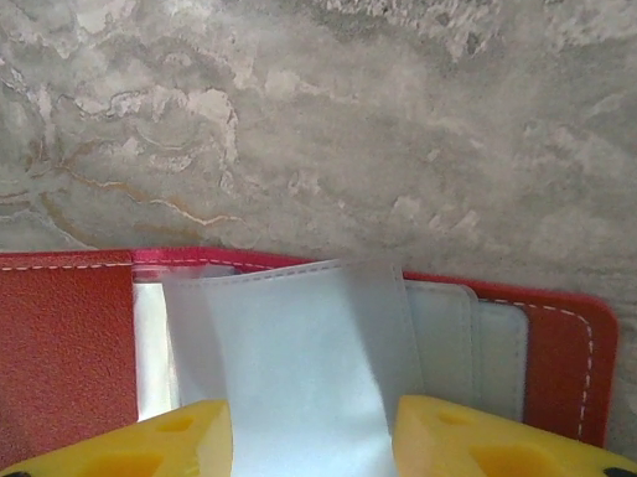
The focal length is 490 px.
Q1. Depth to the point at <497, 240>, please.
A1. 9cm

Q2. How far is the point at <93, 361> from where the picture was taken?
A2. 12cm

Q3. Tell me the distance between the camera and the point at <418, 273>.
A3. 9cm

